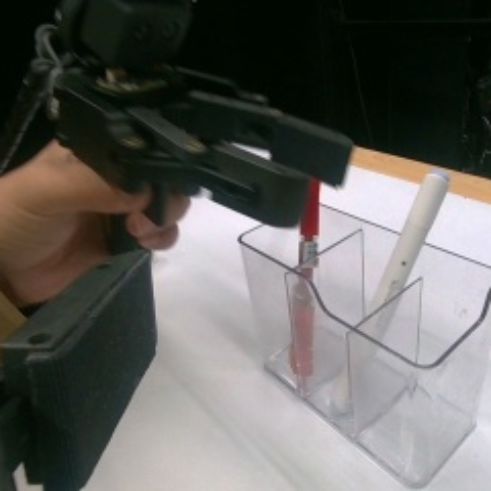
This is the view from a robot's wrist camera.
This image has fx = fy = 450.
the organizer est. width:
13.0 cm
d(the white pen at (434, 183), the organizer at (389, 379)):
9.3 cm
